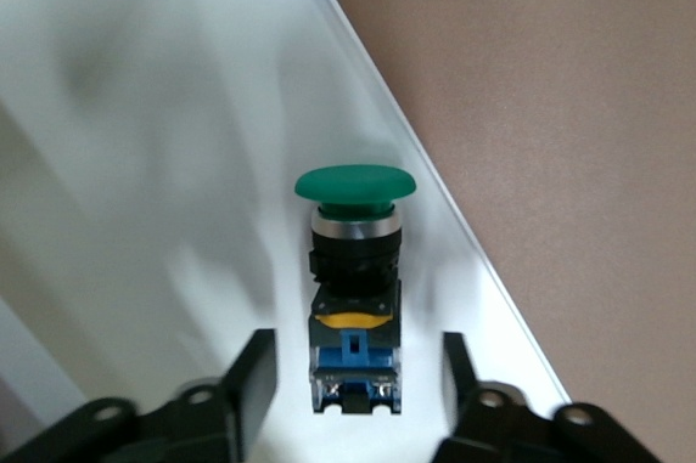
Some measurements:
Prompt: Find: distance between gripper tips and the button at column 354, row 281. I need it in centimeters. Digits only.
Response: 2.7

